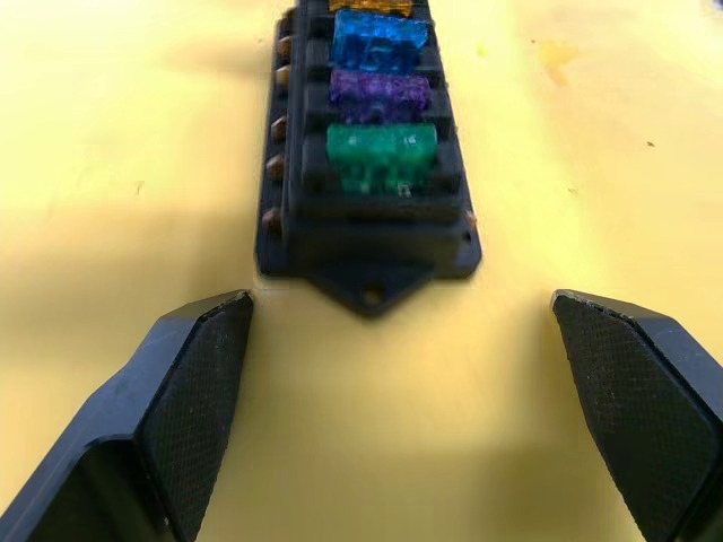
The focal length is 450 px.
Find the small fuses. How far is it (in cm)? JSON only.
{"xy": [380, 156], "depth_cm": 8.8}
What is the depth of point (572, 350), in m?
0.095
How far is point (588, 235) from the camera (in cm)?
12.1
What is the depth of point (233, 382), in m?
0.090
